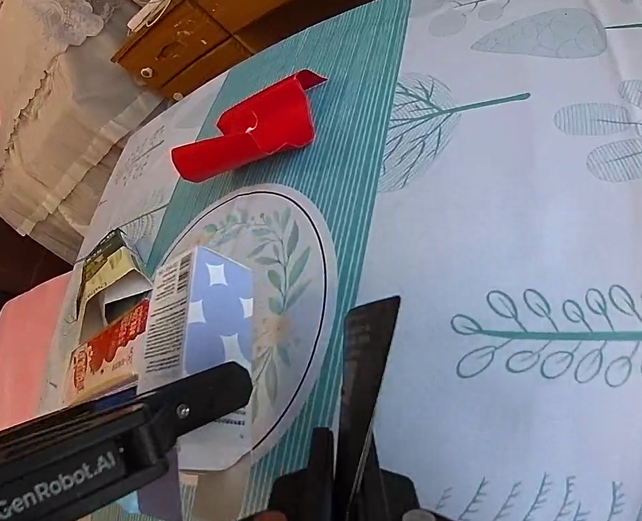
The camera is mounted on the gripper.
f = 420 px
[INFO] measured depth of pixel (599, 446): 4.3 inches
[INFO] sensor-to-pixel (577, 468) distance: 4.3 inches
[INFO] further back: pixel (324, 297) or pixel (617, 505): Pixel (324, 297)
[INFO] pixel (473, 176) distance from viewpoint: 7.5 inches
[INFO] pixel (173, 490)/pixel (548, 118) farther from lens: Pixel (548, 118)
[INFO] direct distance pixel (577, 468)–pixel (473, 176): 5.4 inches
